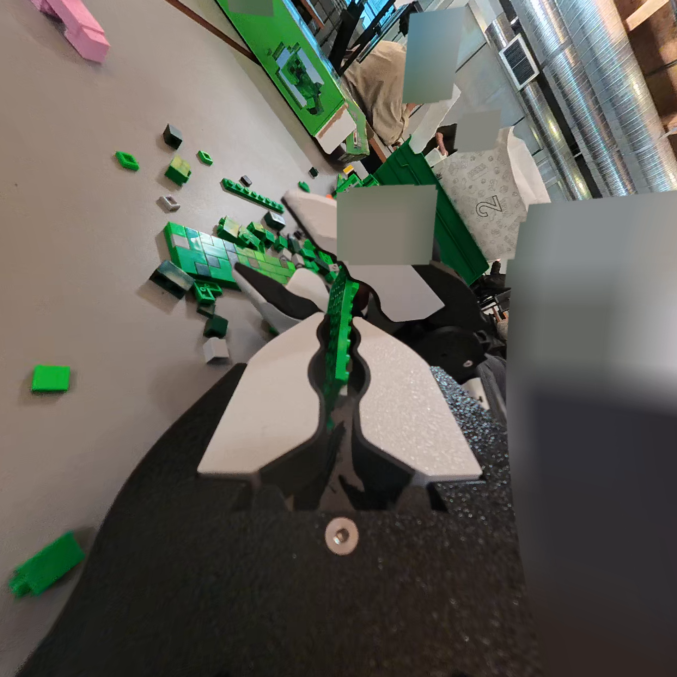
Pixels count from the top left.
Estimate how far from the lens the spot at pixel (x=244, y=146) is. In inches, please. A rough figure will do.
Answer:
11
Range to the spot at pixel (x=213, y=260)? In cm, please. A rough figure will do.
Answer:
16
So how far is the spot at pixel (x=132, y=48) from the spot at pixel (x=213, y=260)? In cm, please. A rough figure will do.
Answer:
19
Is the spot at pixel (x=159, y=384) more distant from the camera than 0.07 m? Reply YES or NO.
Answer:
YES
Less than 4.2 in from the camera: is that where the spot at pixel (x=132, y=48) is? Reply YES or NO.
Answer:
NO
